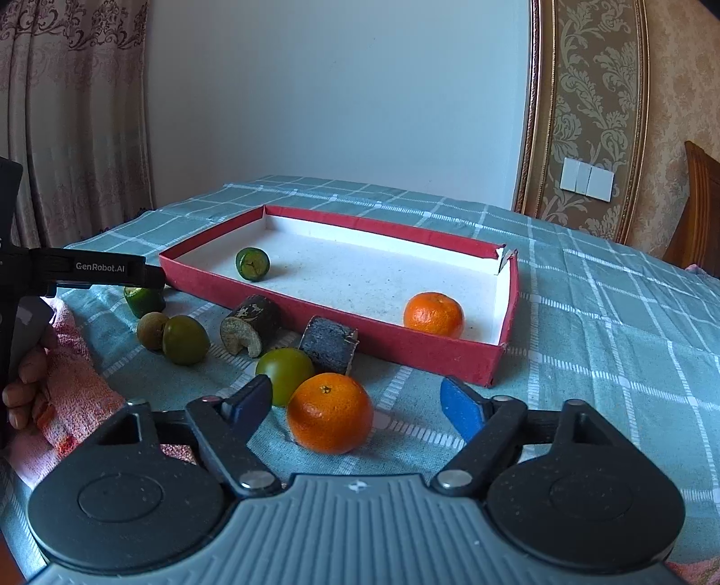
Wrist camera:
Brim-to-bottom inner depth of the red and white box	3.2 centimeters
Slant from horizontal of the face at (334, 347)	34 deg
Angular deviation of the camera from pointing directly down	60 deg
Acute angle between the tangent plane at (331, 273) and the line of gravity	89 deg
